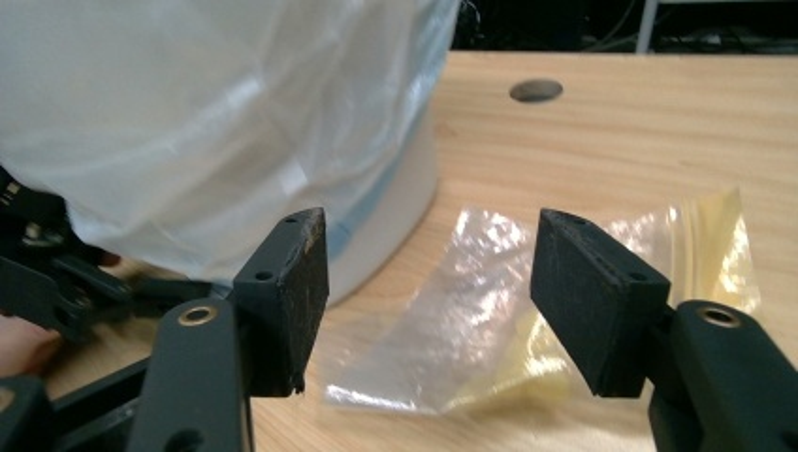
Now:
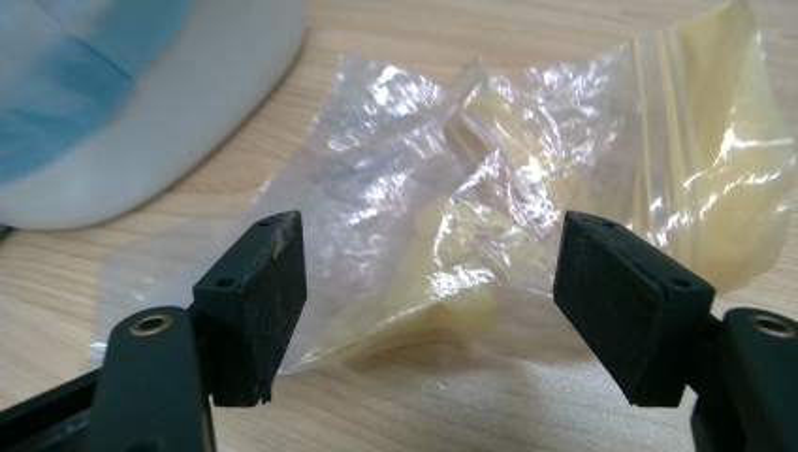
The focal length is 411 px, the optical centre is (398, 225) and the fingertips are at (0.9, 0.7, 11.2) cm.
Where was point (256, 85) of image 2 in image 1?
[408, 226]
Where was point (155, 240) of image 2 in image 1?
[346, 326]
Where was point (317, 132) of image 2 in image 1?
[447, 258]
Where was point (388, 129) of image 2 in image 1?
[496, 258]
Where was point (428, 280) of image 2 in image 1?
[523, 365]
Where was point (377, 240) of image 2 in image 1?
[489, 336]
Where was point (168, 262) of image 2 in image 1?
[357, 342]
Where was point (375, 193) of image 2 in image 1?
[488, 303]
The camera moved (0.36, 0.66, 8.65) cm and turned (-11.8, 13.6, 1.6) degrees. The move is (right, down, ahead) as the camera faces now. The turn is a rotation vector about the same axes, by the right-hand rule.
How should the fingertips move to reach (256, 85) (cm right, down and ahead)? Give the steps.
Same point in image 1: (408, 226)
Lens distortion: small
Corrected for the turn = (408, 226) rotated by (11.8, -13.6, -1.6) degrees = (307, 140)
Disparity in y = 140 − 85 = 55 px
Pixels from centre = 140 − 225 = -85 px
Depth = (focal length × move down − pixels from centre × move ahead) / disparity = (411 × 0.66 − (-85) × 8.65) / 55 = (271.26 − (-735.25)) / 55 = 1006.51 / 55 = 18.3 cm
Right of the camera = (x − centre x) × depth / focal length = (256 − 398) × 18.3 / 411 = -6.3 cm
Down from the camera = (y − centre y) × depth / focal length = (85 − 225) × 18.3 / 411 = -6.2 cm
From the fingertips = (right, down, depth) − fingertips = (-6.3, -6.2, 18.3) − (0.9, 0.7, 11.2) = (-7.2, -6.9, 7.1) cm
Would closing now pinch that exact spot? no
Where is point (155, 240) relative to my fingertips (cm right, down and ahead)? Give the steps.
Same point in image 1: (346, 326)
Lens distortion: small
Corrected for the turn = (346, 326) rotated by (11.8, -13.6, -1.6) degrees = (247, 245)
Disparity in x = 247 − 155 = 92 px
Pixels from centre = 247 − 398 = -151 px
Depth = (focal length × move right − pixels from centre × move ahead) / disparity = (411 × 0.36 − (-151) × 8.65) / 92 = (147.96 − (-1306.15)) / 92 = 1454.11 / 92 = 15.8 cm
Right of the camera = (x − centre x) × depth / focal length = (155 − 398) × 15.8 / 411 = -9.3 cm
Down from the camera = (y − centre y) × depth / focal length = (240 − 225) × 15.8 / 411 = 0.6 cm
From the fingertips = (right, down, depth) − fingertips = (-9.3, 0.6, 15.8) − (0.9, 0.7, 11.2) = (-10.2, -0.1, 4.6) cm
Would closing now pinch that exact spot? no
